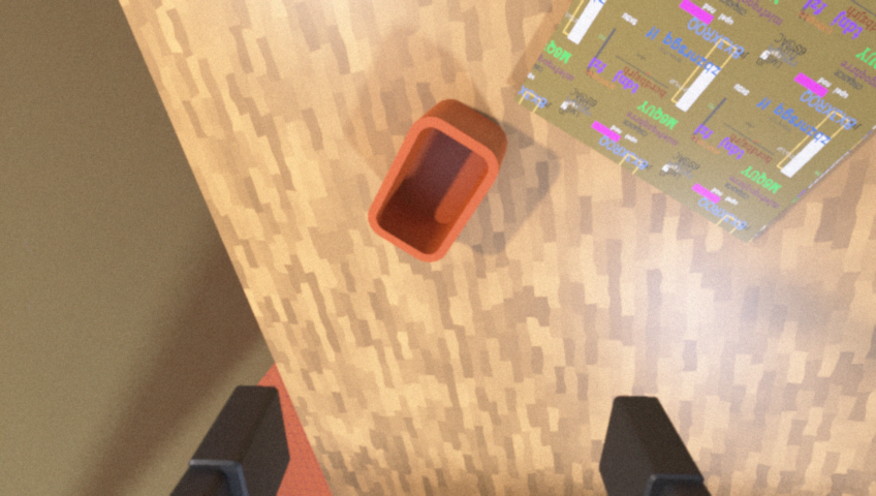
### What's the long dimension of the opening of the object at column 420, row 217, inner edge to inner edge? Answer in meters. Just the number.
0.072

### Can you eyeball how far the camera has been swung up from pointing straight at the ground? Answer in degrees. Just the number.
31

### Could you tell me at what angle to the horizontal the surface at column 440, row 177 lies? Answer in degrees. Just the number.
0

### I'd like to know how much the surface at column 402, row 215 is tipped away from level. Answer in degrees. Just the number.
90

